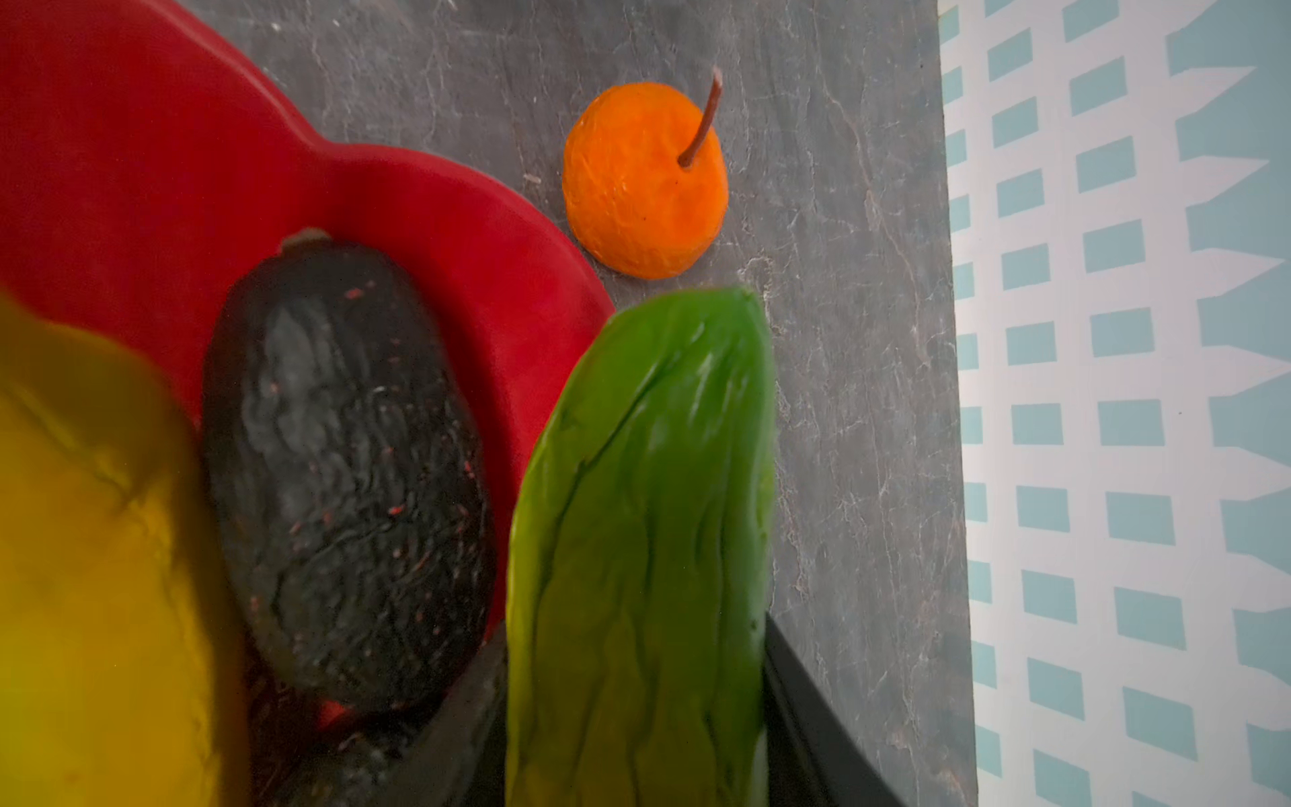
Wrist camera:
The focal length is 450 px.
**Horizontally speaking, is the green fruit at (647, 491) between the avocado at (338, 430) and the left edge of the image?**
no

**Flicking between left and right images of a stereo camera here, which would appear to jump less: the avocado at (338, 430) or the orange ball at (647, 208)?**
the orange ball

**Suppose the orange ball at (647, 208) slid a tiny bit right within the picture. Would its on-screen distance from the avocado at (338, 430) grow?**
yes

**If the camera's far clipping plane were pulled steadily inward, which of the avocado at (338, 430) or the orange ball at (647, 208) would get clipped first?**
the orange ball

